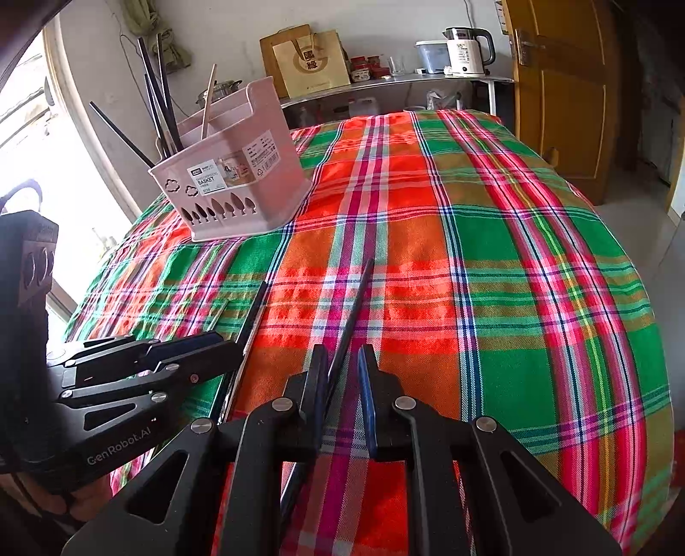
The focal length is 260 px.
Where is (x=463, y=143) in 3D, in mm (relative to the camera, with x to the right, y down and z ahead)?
(166, -193, 288)

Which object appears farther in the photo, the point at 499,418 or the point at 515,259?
the point at 515,259

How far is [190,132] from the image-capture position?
0.721 ft

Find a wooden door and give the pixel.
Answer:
(564, 86)

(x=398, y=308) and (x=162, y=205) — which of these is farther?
(x=162, y=205)

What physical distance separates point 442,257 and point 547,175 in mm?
183

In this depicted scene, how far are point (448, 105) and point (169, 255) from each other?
1.46m

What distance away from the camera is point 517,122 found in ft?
2.71

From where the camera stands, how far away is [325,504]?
0.298 feet

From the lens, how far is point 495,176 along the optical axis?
0.711ft

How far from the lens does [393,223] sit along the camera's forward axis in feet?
0.66

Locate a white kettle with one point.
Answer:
[464,51]

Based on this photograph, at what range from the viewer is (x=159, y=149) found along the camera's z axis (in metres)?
0.23

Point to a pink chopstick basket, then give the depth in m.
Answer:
(240, 192), 0.222 m

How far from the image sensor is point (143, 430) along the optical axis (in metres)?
0.07

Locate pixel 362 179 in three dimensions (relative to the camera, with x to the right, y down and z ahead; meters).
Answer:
(0.024, -0.115, 0.264)

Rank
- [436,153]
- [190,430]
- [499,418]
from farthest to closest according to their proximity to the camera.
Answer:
[436,153], [499,418], [190,430]

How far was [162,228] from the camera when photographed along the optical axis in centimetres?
35.5

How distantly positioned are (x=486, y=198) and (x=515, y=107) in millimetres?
1169

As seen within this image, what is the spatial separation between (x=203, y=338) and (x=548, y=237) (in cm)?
25.3
